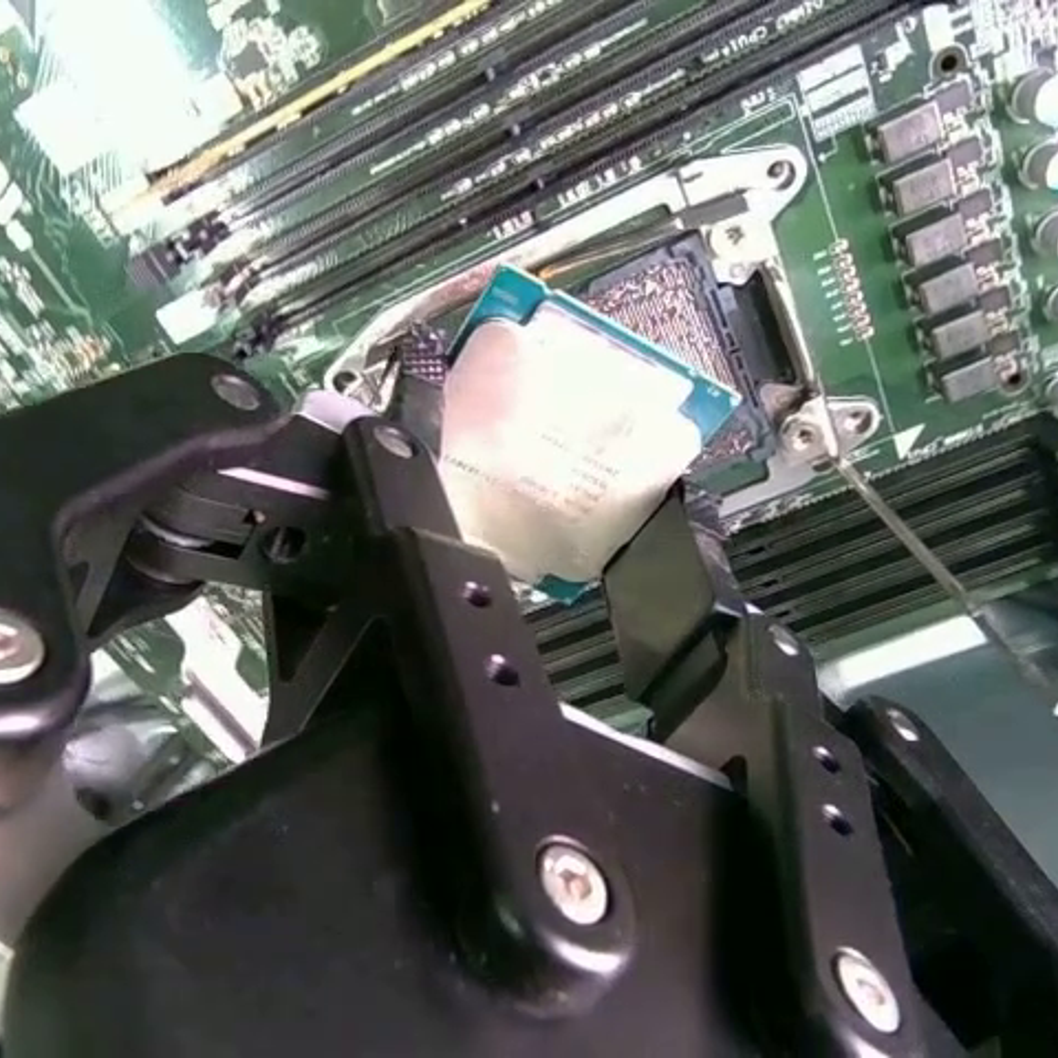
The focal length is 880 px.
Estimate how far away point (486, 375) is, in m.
0.137
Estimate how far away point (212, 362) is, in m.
0.107
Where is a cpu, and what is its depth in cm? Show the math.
Pixel: (558, 439)
Edges: (446, 377), (657, 504)
Size in the image = sqrt((657 - 446)^2 + (504 - 377)^2) = 246 px
Real size ≈ 4.2 cm
Depth = focal length * real size / size in the image = 880 * 4.2 / 246 = 15.0 cm
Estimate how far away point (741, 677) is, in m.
0.111
